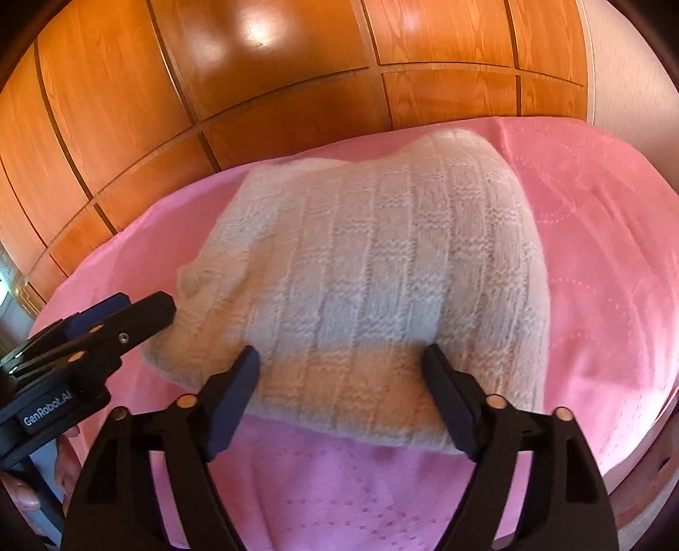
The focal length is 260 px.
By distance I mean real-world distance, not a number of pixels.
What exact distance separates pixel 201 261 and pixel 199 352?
6.2 cm

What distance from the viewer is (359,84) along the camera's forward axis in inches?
15.99

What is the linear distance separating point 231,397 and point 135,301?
0.975 feet

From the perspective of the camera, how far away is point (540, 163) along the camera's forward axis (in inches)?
10.03

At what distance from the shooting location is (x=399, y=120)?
0.468m

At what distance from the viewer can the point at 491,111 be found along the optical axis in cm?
44.7

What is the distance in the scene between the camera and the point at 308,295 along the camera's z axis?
11.5 cm

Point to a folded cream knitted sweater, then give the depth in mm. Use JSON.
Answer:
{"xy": [374, 263], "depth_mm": 114}

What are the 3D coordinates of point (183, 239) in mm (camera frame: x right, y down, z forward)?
(-226, -64, 329)

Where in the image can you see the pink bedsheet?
(594, 276)

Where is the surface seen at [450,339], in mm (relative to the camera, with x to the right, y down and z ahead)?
(45, 23, 97)

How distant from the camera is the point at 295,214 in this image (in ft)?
0.482

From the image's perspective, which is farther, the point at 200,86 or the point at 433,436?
the point at 200,86

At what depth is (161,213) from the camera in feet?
1.459

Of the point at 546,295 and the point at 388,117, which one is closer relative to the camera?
the point at 546,295

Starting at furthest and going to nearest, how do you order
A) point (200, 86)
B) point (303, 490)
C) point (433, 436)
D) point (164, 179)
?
point (164, 179) > point (200, 86) > point (303, 490) > point (433, 436)

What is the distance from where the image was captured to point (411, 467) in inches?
4.18

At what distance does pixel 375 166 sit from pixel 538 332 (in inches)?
5.28

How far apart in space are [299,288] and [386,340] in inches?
1.78
